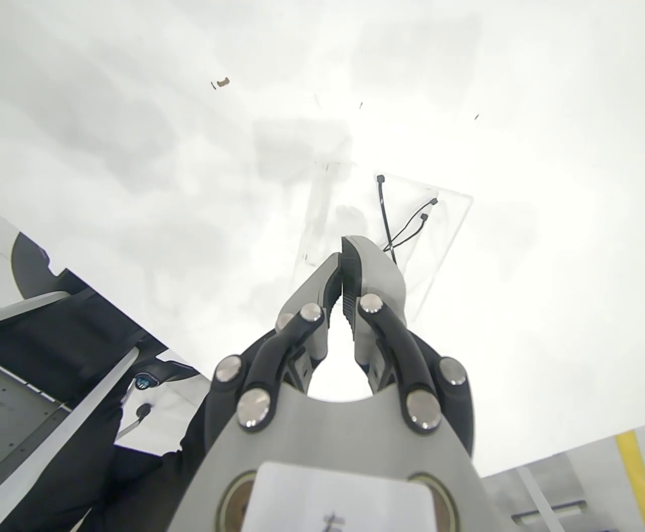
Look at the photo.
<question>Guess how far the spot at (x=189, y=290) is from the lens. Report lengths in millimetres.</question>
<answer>207</answer>
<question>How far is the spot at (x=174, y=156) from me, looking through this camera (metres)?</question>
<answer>0.164</answer>
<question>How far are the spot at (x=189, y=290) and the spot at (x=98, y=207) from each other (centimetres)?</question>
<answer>9.3</answer>
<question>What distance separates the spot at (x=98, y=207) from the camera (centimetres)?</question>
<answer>17.9</answer>
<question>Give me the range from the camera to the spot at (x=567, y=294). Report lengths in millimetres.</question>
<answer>198</answer>
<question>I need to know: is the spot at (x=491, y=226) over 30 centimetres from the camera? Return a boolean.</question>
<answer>False</answer>
